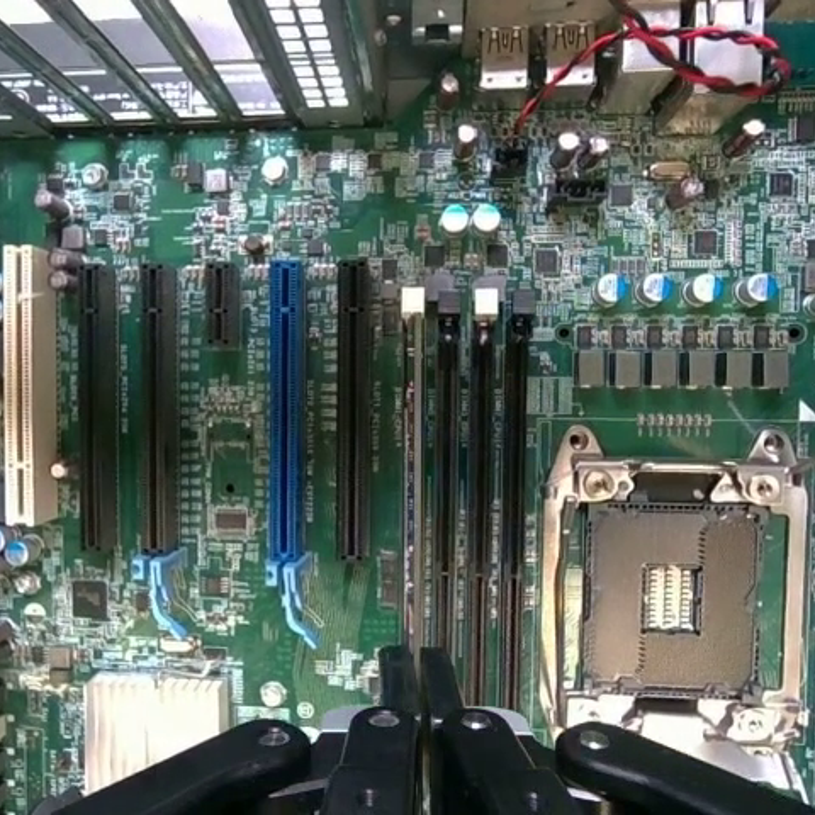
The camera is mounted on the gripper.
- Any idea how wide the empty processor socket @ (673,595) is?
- About 0.047 metres.
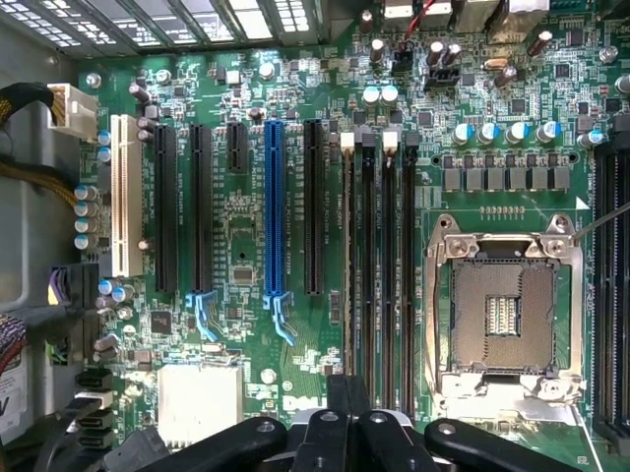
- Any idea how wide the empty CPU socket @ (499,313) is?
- About 0.049 metres.
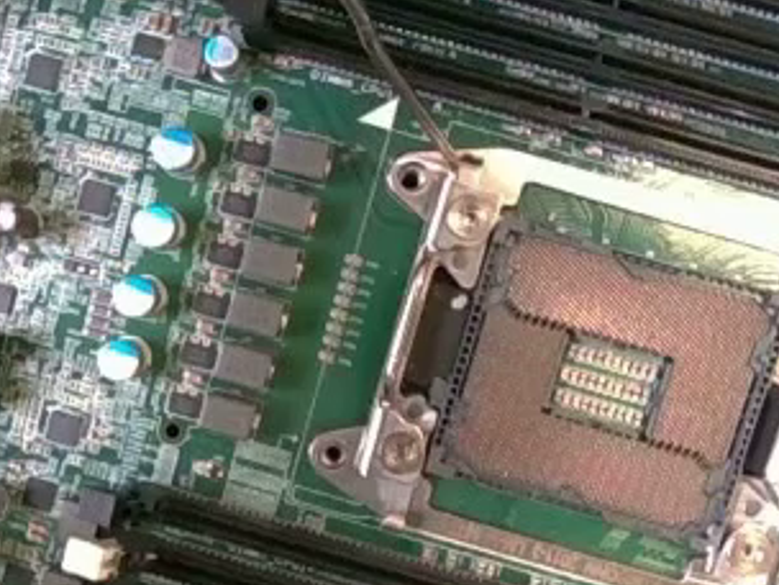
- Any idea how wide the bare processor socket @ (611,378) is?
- About 0.057 metres.
